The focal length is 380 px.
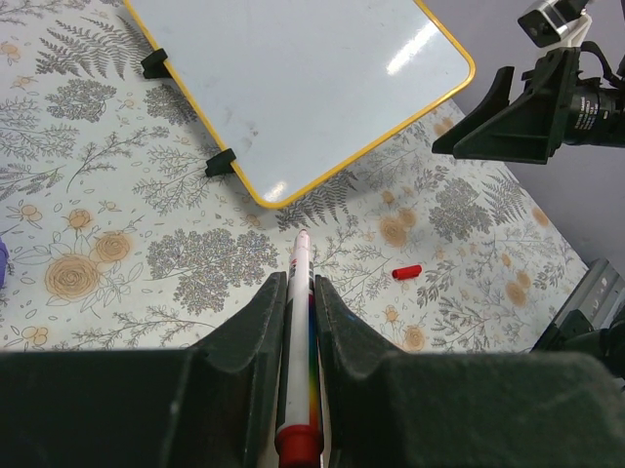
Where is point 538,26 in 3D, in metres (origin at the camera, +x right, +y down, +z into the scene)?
(0.232, -0.209, 0.375)

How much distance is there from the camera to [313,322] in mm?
116

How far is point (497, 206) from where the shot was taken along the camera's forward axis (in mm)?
647

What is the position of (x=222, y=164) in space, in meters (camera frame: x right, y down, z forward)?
(-0.087, -0.077, 0.403)

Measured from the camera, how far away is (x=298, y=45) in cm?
42.7

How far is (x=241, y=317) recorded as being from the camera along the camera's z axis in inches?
3.84

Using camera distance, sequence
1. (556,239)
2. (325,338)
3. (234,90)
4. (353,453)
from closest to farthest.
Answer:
(353,453) < (325,338) < (234,90) < (556,239)

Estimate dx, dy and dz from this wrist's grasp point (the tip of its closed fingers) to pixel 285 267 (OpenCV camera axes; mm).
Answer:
(-19, 14, 260)

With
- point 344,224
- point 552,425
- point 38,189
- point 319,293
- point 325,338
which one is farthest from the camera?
point 344,224

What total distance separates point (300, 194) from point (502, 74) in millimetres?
262

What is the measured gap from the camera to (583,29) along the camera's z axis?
355mm

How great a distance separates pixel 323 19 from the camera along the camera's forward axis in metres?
0.430

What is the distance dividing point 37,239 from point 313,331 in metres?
0.307

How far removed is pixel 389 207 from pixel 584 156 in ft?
1.388

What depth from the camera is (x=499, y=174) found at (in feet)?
2.299

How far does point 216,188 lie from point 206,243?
2.70 inches

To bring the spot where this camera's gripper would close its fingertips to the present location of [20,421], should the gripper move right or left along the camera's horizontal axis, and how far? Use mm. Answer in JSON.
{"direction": "left", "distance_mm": 21}

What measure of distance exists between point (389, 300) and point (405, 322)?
31mm

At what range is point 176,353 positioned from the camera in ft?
0.112

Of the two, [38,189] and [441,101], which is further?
[441,101]

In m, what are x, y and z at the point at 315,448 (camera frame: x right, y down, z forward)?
(0.002, 0.043, 0.077)

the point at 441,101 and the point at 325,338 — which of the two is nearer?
the point at 325,338

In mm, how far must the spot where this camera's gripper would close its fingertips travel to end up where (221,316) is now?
226

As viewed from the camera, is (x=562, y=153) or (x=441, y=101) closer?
(x=441, y=101)

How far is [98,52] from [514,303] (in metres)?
0.631

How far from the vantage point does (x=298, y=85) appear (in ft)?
1.372

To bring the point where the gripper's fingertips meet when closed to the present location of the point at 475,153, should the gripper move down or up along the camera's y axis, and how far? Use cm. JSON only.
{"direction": "up", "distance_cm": 9.8}
